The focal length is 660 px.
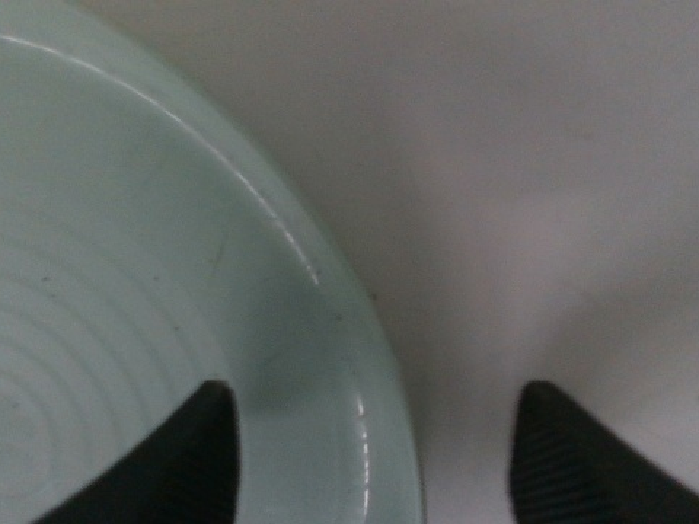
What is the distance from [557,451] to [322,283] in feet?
0.160

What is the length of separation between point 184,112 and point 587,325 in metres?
0.082

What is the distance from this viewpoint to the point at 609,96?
4.32 inches

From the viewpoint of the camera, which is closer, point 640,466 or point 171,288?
point 640,466

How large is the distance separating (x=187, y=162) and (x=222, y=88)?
0.048ft

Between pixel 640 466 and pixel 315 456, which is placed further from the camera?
pixel 315 456

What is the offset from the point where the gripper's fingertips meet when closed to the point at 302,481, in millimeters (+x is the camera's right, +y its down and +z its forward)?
(-14, 13, 15)

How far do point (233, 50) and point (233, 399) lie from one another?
63 mm

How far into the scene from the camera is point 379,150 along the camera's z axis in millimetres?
117

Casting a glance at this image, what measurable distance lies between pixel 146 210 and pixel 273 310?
0.030 metres

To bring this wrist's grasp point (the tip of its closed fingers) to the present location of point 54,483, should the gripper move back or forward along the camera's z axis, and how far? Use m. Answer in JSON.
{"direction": "forward", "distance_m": 0.024}

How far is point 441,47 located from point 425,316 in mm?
48

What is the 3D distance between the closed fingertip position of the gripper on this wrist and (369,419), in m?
0.009

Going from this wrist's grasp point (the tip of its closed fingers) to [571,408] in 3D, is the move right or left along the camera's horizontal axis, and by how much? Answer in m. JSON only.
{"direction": "right", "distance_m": 0.031}

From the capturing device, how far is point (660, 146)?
0.362ft

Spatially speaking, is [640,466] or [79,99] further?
[79,99]

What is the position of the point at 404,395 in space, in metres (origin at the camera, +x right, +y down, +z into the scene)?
(0.010, 0.025, 0.126)

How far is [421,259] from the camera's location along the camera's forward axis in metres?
0.121

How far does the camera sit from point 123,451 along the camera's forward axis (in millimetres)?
137

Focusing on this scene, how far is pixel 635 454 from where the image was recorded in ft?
0.298

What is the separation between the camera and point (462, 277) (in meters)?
0.121

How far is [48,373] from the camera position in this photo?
0.444 feet

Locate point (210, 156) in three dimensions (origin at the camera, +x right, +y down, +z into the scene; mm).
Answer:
(-25, -19, 118)

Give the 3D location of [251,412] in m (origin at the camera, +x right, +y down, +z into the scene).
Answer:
(-0.020, 0.030, 0.131)

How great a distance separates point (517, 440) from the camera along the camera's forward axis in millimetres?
115
